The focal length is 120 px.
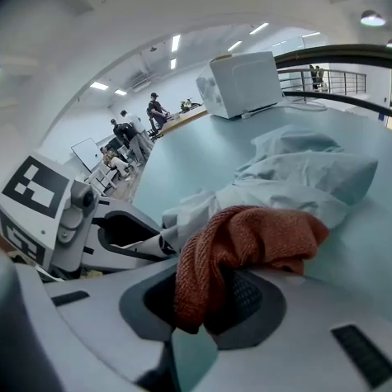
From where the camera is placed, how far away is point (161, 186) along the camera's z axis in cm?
32.6

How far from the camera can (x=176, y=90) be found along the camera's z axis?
4.44m

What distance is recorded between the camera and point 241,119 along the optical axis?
471mm

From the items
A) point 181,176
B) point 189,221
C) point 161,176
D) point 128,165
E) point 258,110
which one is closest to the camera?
point 189,221

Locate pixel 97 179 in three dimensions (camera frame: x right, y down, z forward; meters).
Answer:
(-3.124, -0.524, 3.404)

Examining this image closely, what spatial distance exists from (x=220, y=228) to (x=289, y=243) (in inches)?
1.99

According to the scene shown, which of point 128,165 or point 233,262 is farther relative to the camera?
point 128,165

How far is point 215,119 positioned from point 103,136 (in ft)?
18.30

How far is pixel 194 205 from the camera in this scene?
4.70 inches

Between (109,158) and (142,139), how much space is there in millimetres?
1369

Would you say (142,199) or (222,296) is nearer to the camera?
(222,296)

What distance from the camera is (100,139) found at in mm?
4063

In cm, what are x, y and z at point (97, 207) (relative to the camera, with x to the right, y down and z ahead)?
(-12.6, 1.4, 13.8)

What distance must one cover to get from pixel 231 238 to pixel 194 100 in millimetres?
6178

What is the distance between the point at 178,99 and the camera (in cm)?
464.7

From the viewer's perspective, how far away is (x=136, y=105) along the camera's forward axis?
187.07 inches

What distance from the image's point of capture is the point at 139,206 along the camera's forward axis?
1.002 feet

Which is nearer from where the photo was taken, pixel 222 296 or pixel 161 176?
pixel 222 296

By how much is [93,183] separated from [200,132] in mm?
4131

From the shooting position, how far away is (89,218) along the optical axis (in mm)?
121

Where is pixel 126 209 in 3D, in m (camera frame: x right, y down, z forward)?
(-0.099, 0.018, 0.166)

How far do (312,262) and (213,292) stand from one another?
0.10 metres

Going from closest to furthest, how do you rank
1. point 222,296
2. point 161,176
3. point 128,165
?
point 222,296
point 161,176
point 128,165
